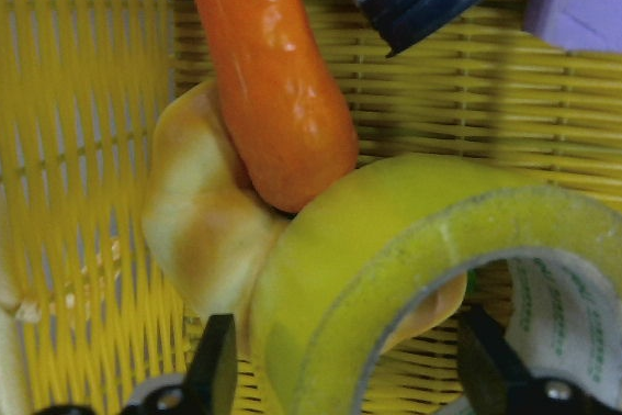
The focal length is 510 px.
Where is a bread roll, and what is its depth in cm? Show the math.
Location: (201, 230)
Opposite edges: (152, 254), (257, 197)
Size in the image = √((257 − 152)² + (254 − 197)²) = 119 px
Actual size ≈ 4.1 cm
Distance from the camera = focal length × actual size ÷ size in the image = 510 × 4.1 ÷ 119 = 17.6 cm
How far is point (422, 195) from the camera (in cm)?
12.1
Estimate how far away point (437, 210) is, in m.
0.113
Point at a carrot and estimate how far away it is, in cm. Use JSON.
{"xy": [266, 54], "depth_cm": 14.0}
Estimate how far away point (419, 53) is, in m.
0.170
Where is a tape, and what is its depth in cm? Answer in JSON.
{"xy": [393, 250], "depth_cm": 11.0}
